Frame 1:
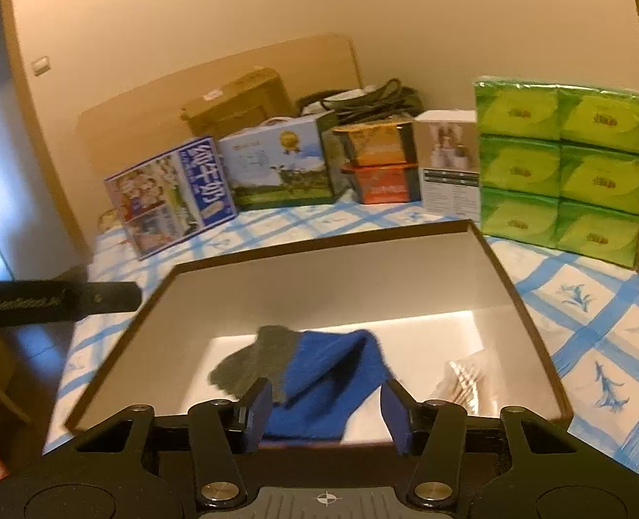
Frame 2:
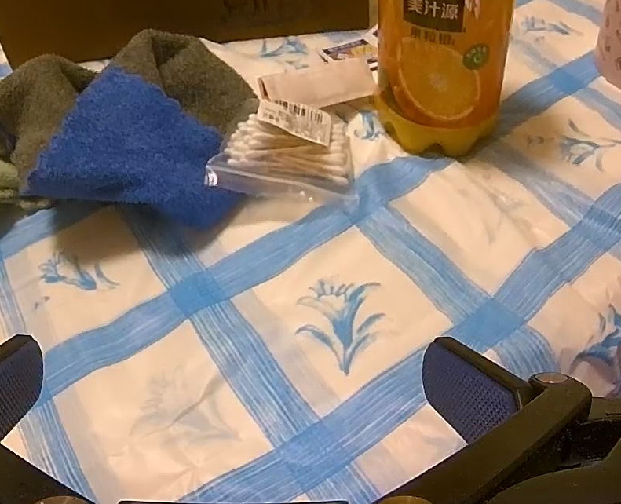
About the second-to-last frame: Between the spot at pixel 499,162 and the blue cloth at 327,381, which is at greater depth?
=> The spot at pixel 499,162
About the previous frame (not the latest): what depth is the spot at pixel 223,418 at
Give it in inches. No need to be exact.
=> Roughly 4 inches
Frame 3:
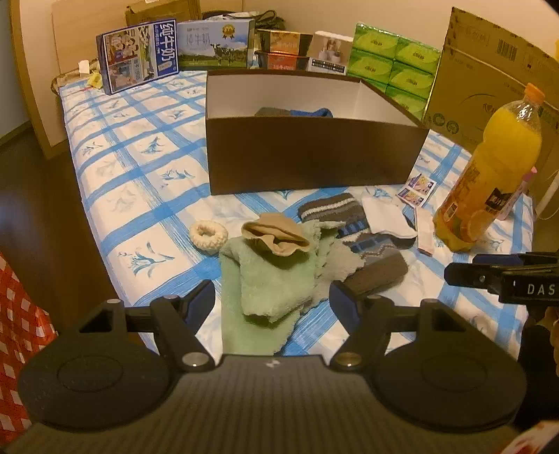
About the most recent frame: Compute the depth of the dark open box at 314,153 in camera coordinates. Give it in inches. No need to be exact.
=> Roughly 13 inches
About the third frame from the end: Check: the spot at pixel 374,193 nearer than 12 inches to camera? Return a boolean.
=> False
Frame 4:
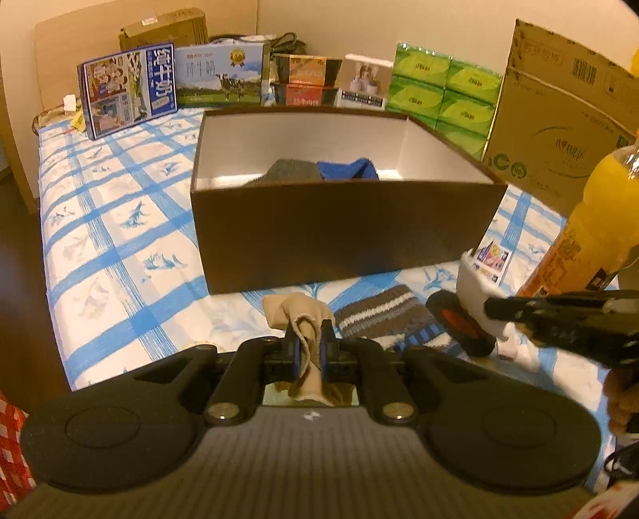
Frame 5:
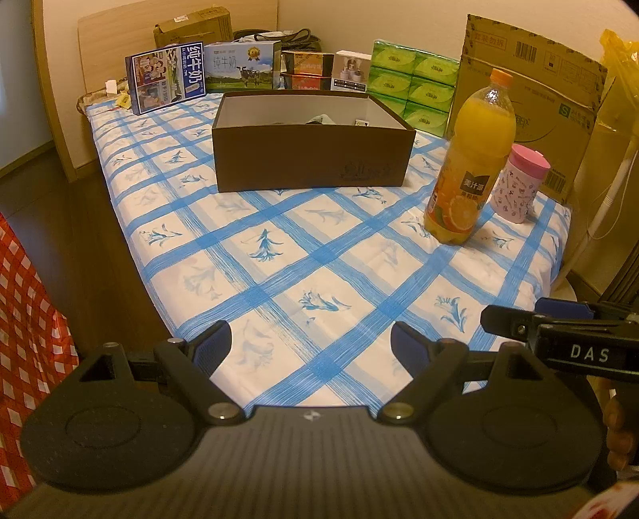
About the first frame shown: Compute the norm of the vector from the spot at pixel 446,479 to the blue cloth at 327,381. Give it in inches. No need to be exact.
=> Roughly 10 inches
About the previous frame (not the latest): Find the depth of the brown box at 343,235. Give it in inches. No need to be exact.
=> Roughly 11 inches
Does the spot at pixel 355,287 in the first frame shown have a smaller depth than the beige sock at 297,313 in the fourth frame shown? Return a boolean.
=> False
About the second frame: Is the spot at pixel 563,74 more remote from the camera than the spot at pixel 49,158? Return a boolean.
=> True
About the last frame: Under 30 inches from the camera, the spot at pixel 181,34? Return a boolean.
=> False
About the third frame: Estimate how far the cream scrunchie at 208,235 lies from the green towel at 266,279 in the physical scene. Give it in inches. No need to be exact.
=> Roughly 5 inches
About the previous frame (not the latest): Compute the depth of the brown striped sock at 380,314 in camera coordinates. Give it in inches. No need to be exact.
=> Roughly 10 inches
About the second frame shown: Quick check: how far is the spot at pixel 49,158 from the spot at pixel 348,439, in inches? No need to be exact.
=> Roughly 8 inches
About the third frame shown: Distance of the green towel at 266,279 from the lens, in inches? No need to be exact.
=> Roughly 9 inches
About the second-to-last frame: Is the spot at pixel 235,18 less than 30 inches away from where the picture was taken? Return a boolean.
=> False
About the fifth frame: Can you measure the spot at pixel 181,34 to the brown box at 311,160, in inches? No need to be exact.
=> Roughly 55 inches
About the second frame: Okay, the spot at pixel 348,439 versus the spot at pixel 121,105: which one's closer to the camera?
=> The spot at pixel 348,439
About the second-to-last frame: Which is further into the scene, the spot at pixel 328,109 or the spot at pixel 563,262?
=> The spot at pixel 328,109
